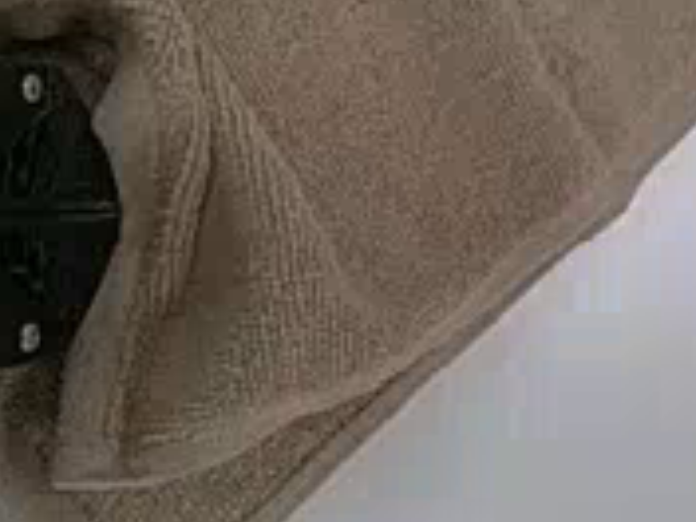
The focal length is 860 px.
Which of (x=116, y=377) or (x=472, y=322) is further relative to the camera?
(x=472, y=322)

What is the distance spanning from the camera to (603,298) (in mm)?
289

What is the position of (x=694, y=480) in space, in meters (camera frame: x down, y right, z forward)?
(0.079, 0.125, 0.306)

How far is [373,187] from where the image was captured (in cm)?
24.0

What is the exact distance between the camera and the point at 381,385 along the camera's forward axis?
0.788 ft

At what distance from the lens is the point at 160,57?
0.197 m

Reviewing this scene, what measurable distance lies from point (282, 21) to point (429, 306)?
0.291 ft

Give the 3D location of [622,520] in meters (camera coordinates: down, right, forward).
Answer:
(0.087, 0.093, 0.288)

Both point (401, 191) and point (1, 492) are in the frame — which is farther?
point (401, 191)

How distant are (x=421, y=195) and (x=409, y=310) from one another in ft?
0.109

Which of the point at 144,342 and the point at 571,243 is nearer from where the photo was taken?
the point at 144,342

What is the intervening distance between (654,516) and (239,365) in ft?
0.572

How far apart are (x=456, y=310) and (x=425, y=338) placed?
14 millimetres

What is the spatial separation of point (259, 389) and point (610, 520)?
0.486ft

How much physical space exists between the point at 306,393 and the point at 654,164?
0.533ft

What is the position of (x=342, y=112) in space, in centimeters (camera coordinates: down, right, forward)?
(-4.1, -0.1, 23.6)

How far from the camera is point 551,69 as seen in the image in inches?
10.58

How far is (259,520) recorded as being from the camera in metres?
0.224

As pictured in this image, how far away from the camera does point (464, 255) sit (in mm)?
252

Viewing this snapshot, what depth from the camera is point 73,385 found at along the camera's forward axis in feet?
0.631

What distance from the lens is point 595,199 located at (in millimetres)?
277

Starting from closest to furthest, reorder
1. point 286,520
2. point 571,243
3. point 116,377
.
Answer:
point 116,377, point 286,520, point 571,243

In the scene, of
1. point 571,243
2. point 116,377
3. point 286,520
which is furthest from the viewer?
point 571,243
